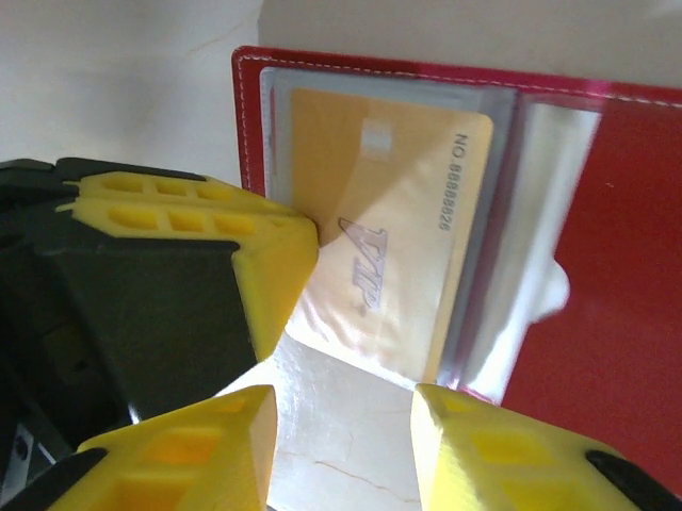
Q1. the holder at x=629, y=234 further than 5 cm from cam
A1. yes

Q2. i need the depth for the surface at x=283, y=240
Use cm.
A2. 11.0 cm

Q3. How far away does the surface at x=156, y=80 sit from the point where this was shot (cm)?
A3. 15.4 cm

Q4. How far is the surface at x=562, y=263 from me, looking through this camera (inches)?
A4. 4.1 in

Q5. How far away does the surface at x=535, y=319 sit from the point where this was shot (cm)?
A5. 11.7 cm

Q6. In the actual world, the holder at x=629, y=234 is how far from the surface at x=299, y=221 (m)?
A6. 0.083 m

